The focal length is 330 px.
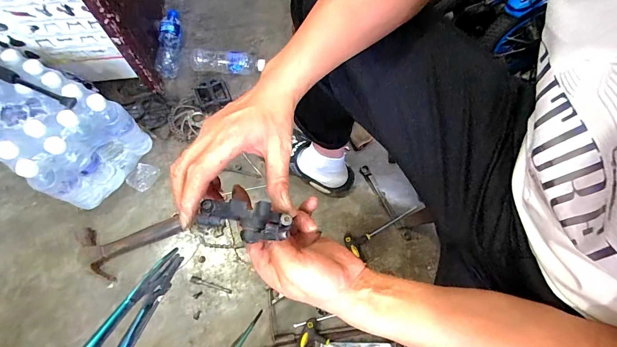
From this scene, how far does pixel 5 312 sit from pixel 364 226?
83.8 cm

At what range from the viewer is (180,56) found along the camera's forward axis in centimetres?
97.9

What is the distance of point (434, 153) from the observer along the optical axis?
44.7 cm

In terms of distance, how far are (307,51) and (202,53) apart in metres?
0.696

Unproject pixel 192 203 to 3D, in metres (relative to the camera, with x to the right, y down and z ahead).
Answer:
(-0.102, 0.026, 0.285)

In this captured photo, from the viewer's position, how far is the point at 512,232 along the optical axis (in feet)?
1.176

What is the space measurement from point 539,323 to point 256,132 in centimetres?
31.5

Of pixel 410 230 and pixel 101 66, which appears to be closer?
pixel 410 230

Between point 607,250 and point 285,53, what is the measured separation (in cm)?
32.2

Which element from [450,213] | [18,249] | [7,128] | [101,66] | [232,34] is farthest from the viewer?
[232,34]

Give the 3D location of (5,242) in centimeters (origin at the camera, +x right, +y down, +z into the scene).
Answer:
(-72.9, 16.5, 78.4)

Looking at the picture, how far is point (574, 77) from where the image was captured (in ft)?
0.770

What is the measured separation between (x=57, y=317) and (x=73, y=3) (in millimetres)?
689

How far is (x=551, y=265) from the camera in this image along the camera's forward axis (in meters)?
0.312

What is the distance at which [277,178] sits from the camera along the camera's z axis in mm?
305

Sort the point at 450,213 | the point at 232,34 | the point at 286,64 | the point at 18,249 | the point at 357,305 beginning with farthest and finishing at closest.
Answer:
the point at 232,34 → the point at 18,249 → the point at 450,213 → the point at 286,64 → the point at 357,305

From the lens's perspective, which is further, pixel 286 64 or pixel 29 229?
pixel 29 229

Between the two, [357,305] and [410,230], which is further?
[410,230]

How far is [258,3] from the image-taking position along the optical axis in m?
1.089

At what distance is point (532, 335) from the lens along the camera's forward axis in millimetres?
291

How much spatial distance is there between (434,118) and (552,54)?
19.3 centimetres

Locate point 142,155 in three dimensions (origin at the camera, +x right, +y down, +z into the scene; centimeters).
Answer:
(-44.0, -4.7, 86.6)

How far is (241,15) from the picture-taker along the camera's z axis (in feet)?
3.471
